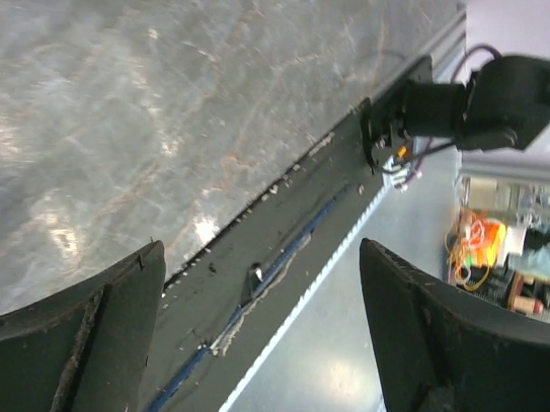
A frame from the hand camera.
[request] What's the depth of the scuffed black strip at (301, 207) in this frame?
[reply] Around 13.1 in.
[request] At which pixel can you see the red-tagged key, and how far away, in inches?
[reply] I can't tell, because I don't see any red-tagged key.
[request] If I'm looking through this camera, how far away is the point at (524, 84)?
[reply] Around 14.3 in.
